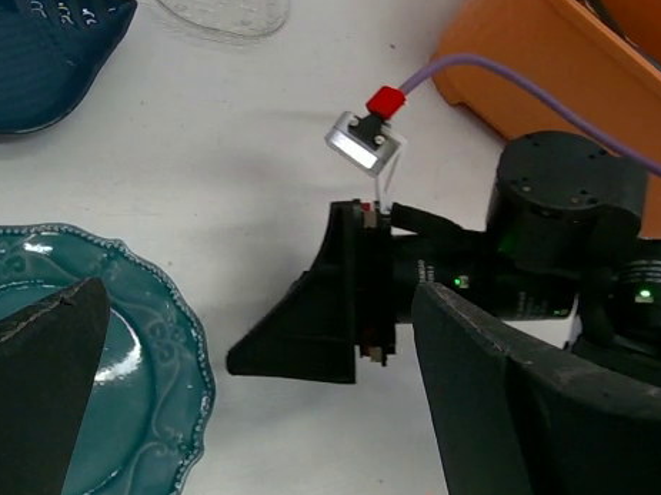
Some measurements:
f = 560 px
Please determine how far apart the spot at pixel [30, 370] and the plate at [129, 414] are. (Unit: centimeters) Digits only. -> 26.0
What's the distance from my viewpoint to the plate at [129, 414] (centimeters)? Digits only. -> 34.0
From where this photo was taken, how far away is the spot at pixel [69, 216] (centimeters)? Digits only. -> 37.3
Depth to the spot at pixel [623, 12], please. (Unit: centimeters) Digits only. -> 70.5
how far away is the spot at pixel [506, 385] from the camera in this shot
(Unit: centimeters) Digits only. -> 9.2
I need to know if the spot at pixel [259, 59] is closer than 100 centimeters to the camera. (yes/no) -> yes
